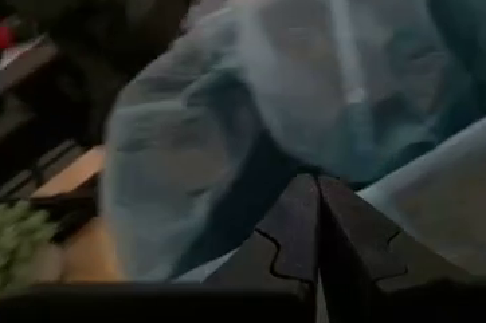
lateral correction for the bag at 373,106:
right
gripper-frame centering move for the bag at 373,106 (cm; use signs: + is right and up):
5.3, -2.8
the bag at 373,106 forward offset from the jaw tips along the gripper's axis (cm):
15.3
